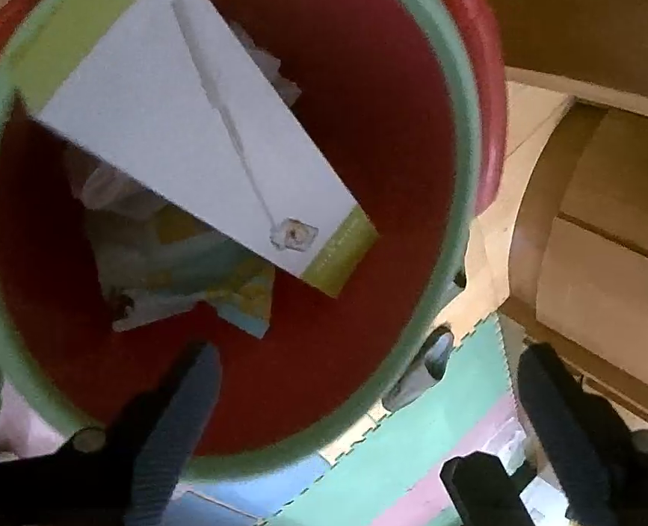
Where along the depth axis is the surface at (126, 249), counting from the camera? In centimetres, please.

27.5 cm.

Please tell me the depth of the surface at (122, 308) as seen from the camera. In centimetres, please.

26.2 cm.

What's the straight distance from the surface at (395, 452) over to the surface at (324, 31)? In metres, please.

1.344 m.

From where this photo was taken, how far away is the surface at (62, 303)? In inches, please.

8.2 in.

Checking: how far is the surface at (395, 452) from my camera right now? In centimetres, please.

134.3 cm.

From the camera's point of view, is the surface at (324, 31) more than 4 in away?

Yes.

